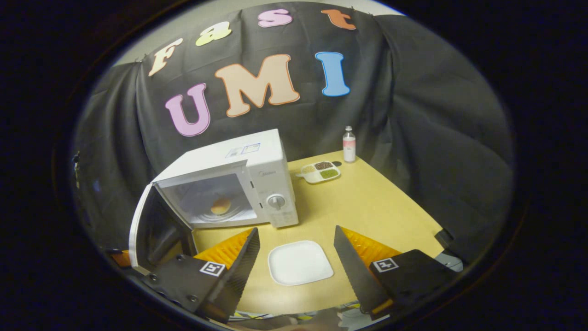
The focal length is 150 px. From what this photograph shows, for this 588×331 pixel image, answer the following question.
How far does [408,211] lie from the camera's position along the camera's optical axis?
33.1cm

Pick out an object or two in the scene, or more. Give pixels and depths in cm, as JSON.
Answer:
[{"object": "microwave oven", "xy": [229, 183], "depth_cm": 58.0}, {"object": "white plate", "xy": [301, 262], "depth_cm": 28.7}, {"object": "divided dish", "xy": [320, 171], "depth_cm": 63.6}, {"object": "table", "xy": [376, 207], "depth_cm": 39.4}, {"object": "food", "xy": [220, 205], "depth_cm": 45.2}]

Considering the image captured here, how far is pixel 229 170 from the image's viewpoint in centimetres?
31.9

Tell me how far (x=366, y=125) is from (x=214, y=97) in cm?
83.8

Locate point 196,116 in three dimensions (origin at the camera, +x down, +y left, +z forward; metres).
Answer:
(-0.293, 0.502, 0.602)

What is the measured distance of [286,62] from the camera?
0.54 m

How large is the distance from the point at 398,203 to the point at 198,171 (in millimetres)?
590

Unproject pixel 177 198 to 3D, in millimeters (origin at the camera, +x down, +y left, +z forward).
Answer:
(128, 404, 381)

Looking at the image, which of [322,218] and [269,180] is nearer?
[269,180]

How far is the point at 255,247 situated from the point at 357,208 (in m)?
0.39

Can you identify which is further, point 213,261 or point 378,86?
point 378,86

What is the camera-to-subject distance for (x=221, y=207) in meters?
0.45

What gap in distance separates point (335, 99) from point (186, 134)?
82.6 centimetres

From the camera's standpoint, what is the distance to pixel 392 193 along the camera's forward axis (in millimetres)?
422

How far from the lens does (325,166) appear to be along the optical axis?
66.6cm

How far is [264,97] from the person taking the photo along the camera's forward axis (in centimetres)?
61.6

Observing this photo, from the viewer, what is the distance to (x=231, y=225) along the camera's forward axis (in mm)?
415

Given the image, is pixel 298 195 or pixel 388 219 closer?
pixel 388 219
